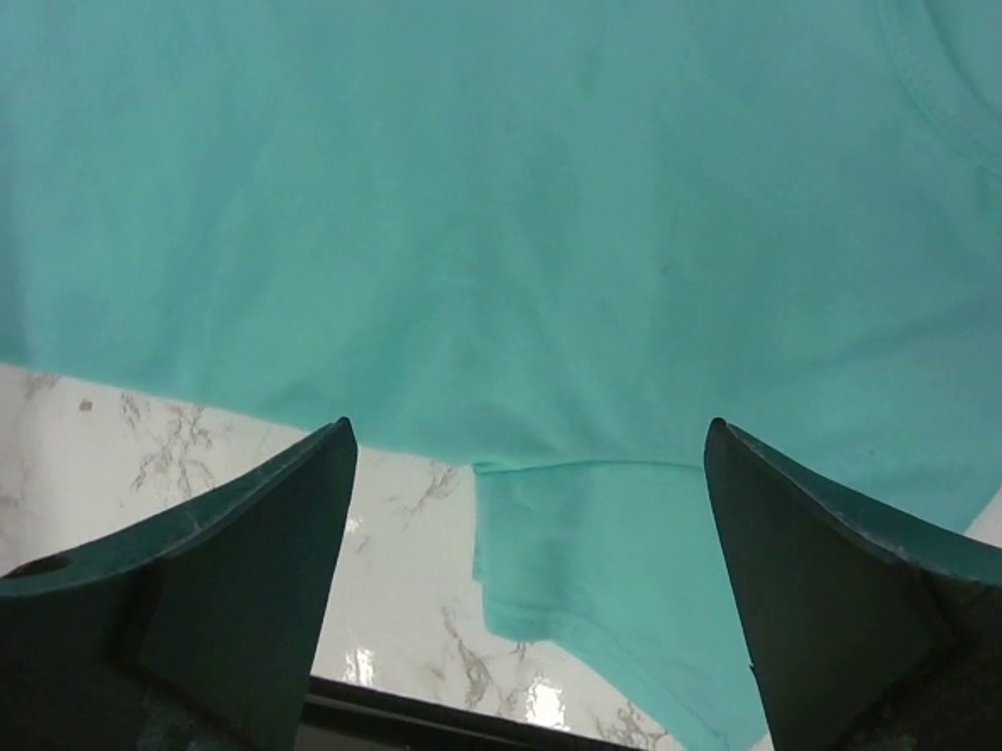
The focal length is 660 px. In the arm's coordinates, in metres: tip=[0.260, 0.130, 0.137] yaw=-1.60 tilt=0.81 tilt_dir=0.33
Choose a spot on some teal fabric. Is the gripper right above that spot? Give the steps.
Teal fabric: pixel (530, 208)
Going straight down, the gripper lands at: (638, 361)
Offset right in the image ≈ -0.045 m
Offset up in the image ≈ 0.062 m
Image right, in the arm's axes = (cos(yaw), sin(yaw)) = (cos(-1.60), sin(-1.60)) = (-0.029, -1.000)
Image up, in the arm's axes = (-sin(yaw), cos(yaw)) = (1.000, -0.029)
Move = offset right · image right + offset up · image up = -0.045 · (-0.029, -1.000) + 0.062 · (1.000, -0.029) = (0.063, 0.043) m
Goal = tip + move = (0.260, 0.130) + (0.063, 0.043) = (0.323, 0.173) m
Length of the move = √(0.063² + 0.043²) = 0.076 m
Lined up (within 0.02 m)? 0.076 ≥ 0.02, so no
